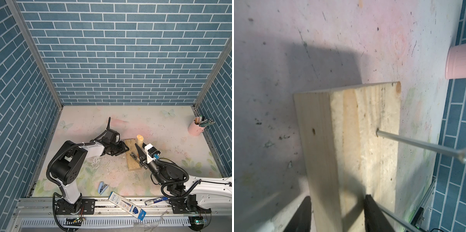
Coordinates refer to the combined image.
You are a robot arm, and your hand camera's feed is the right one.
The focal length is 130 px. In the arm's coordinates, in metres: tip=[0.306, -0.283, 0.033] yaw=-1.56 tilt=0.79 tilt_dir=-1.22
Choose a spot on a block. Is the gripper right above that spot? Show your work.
Block: pixel (348, 140)
Where the gripper would land: (337, 198)
Gap right in the image ≈ -0.003 m
Gap up in the image ≈ 0.045 m
Image right, in the arm's axes = (cos(yaw), sin(yaw)) = (cos(-1.56), sin(-1.56)) = (0.011, -1.000)
Image up, in the arm's axes = (-sin(yaw), cos(yaw)) = (1.000, 0.011)
Move = gap right × image right + gap up × image up = -0.003 × (0.011, -1.000) + 0.045 × (1.000, 0.011) = (0.045, 0.003) m
New position = tip + move = (0.306, -0.283) + (0.045, 0.003) = (0.351, -0.280) m
Distance to move = √(0.045² + 0.003²) = 0.045 m
Lined up (within 0.02 m)? 0.045 ≥ 0.02, so no
